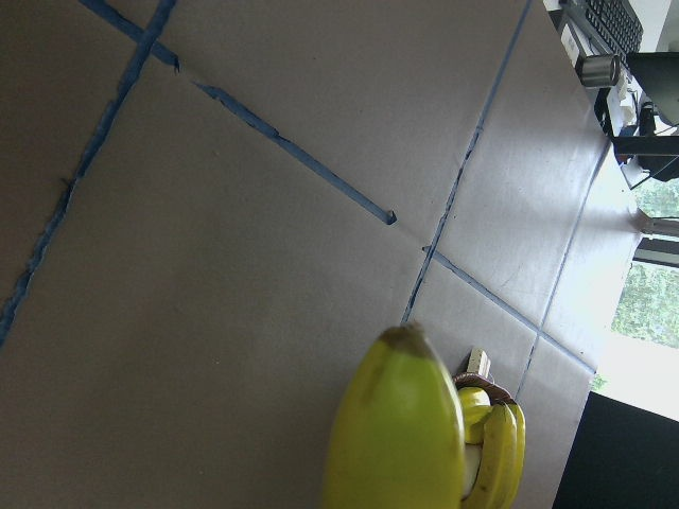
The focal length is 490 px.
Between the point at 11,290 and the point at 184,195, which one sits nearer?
the point at 11,290

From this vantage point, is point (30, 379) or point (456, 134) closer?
point (30, 379)

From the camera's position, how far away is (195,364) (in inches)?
15.98

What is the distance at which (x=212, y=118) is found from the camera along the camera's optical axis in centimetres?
37.7

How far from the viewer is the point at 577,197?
91.0cm

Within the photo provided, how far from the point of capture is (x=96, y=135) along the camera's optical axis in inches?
12.69

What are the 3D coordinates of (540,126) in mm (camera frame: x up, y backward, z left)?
(199, -753, -306)

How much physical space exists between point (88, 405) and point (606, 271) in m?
1.076

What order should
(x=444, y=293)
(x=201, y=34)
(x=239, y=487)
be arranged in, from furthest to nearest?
(x=444, y=293) > (x=239, y=487) > (x=201, y=34)

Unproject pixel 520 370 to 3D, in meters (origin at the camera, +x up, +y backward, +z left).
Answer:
(-0.200, -0.868, -0.317)

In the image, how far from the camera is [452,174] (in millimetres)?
613

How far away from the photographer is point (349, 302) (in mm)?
523

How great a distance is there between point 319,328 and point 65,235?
254mm

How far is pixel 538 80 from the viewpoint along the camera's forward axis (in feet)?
2.376

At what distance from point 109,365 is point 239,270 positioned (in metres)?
0.122

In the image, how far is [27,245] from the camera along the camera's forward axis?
306mm

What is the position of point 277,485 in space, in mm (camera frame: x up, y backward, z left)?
(-230, -497, 63)

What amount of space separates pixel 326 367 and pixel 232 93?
11.20 inches

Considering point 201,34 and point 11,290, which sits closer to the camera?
point 11,290

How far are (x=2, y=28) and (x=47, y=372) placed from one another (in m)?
0.213

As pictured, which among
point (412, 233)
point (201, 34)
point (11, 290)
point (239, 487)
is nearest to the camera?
point (11, 290)

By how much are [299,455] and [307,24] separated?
41.5 centimetres

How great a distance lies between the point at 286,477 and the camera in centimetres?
50.5
